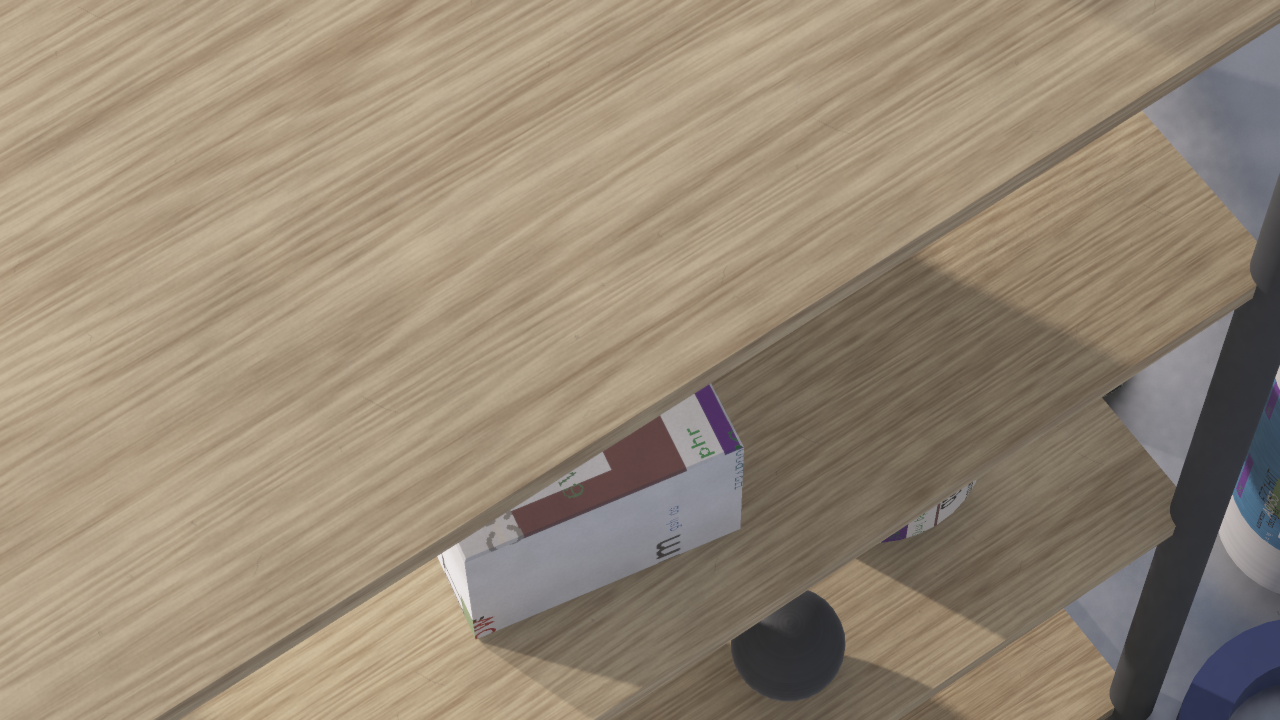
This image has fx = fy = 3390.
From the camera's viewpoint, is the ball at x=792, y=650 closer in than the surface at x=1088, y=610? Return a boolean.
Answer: True
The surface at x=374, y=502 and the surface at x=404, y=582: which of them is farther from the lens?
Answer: surface at x=404, y=582
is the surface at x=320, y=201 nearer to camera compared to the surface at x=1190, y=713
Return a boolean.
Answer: True
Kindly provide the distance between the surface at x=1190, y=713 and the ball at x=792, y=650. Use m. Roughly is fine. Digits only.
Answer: 0.27
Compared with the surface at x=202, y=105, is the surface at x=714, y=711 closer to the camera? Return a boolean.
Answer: False
